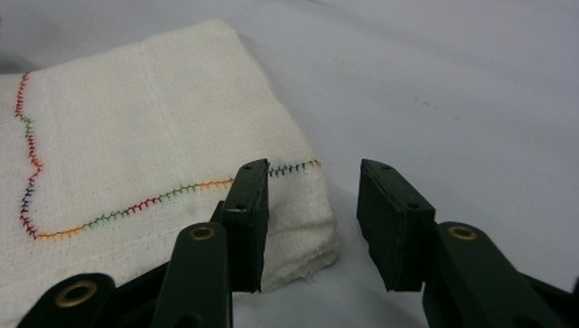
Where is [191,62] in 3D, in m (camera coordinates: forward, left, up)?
(0.151, 0.049, 0.052)

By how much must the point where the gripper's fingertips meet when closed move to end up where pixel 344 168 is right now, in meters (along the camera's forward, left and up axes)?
(0.014, -0.015, 0.004)

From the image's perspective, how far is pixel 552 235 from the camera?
0.106 metres

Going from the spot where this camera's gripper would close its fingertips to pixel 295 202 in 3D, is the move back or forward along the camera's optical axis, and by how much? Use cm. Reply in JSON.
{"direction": "back", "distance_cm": 2.0}

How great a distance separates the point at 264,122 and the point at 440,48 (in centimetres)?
10.9

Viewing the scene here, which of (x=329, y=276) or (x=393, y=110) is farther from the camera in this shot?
(x=393, y=110)

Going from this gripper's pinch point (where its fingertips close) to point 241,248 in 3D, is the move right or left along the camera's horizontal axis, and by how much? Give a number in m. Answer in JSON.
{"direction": "left", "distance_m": 0.020}

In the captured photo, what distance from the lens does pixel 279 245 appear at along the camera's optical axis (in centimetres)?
8.8

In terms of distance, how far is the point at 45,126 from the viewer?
0.133 meters

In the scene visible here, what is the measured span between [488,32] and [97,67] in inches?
8.38

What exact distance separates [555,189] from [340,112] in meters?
0.090

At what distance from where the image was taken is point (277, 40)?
0.170m

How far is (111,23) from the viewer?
19.3cm

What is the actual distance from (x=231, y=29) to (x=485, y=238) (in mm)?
161

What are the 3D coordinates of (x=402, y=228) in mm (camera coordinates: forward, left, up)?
(70, -27, -15)

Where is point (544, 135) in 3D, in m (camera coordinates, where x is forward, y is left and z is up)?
(0.126, -0.109, 0.012)

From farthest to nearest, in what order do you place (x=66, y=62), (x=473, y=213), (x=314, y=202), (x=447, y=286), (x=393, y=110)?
(x=66, y=62) → (x=393, y=110) → (x=473, y=213) → (x=314, y=202) → (x=447, y=286)

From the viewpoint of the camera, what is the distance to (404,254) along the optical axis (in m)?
0.071

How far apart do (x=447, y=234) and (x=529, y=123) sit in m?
0.100

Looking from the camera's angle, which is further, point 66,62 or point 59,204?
point 66,62

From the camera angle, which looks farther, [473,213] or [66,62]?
[66,62]

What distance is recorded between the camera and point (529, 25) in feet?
0.523

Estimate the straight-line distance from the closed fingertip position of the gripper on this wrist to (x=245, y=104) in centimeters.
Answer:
4.3

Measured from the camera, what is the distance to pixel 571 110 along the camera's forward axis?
13.1cm

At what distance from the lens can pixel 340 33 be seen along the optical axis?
6.64 inches

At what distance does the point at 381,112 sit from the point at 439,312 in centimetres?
9.5

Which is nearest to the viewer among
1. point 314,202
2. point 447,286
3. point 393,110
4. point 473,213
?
point 447,286
